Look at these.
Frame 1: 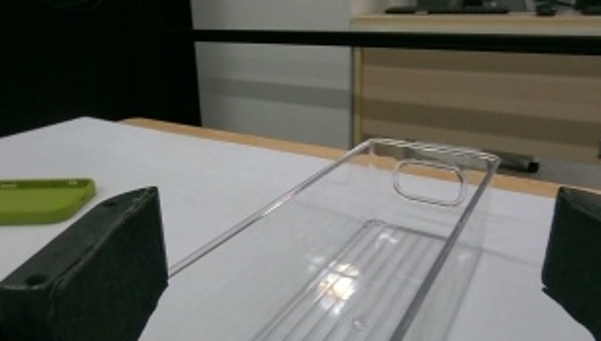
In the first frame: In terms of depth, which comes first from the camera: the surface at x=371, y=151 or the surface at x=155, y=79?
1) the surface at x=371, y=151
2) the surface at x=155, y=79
1
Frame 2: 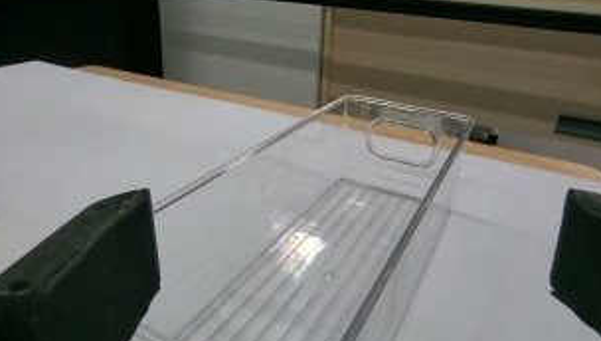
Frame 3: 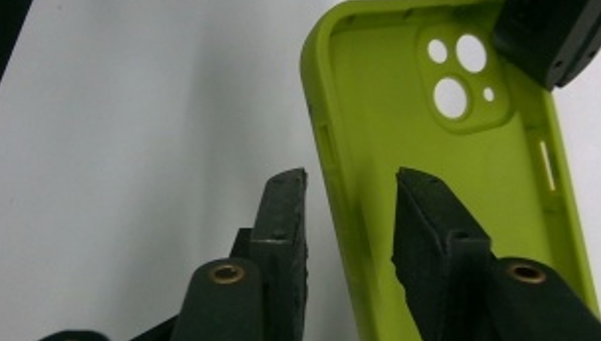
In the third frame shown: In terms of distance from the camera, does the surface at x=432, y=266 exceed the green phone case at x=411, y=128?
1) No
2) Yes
1
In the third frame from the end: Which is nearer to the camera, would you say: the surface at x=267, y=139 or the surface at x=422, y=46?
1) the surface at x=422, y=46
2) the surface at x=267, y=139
2
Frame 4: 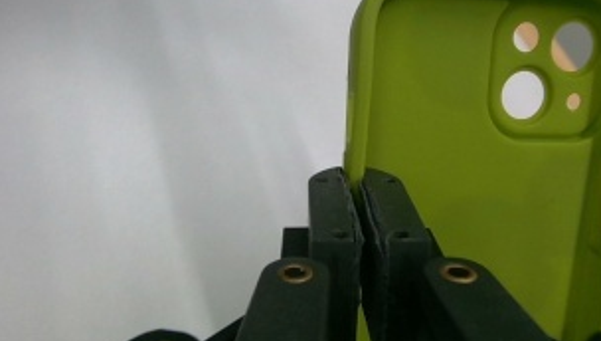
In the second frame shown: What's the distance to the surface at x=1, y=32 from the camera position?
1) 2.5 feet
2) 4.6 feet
2
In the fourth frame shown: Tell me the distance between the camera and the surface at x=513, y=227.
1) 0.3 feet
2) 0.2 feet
1
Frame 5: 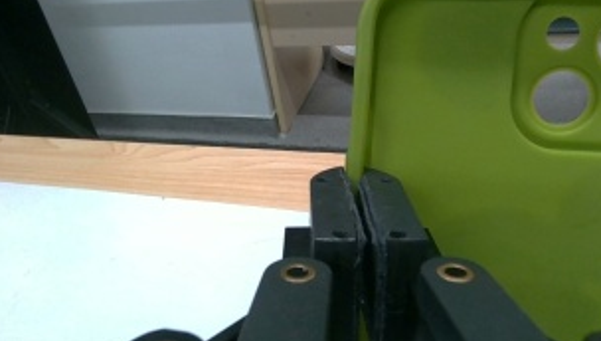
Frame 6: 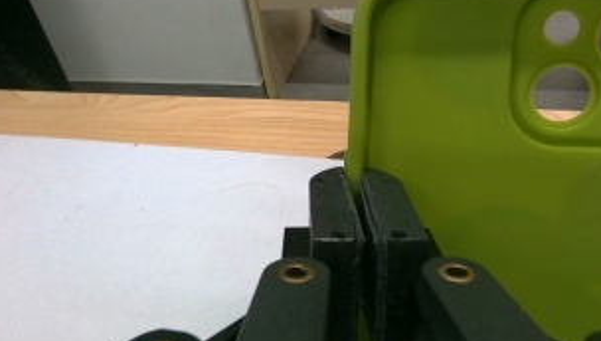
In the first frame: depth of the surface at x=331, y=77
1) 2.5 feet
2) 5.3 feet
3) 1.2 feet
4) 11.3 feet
2
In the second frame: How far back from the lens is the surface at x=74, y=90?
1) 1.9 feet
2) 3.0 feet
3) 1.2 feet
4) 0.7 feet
1
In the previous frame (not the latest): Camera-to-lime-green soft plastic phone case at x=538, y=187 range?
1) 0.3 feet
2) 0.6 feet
1
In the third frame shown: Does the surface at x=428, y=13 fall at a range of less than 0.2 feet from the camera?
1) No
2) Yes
1
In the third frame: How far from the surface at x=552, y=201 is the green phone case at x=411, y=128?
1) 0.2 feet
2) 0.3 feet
1
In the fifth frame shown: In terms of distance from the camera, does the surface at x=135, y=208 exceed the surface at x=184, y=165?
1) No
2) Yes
1
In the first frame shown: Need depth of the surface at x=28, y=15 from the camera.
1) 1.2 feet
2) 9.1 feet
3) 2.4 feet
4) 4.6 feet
4
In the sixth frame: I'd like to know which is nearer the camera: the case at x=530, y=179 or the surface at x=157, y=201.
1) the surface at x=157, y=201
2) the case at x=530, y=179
2
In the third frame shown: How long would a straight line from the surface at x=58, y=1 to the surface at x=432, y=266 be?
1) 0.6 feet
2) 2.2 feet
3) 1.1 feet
1
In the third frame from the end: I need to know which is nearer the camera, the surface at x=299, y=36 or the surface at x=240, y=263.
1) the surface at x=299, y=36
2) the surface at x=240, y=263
2
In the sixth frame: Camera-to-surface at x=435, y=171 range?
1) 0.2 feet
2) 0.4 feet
2
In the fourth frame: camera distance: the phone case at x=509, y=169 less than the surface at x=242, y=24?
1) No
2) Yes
2
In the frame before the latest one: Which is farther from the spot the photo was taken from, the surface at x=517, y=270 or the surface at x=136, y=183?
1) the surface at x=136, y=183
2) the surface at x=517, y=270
1
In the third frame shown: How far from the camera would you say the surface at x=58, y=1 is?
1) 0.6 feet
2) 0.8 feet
1
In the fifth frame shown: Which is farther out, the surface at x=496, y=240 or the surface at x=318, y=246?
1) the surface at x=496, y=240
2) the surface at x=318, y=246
1
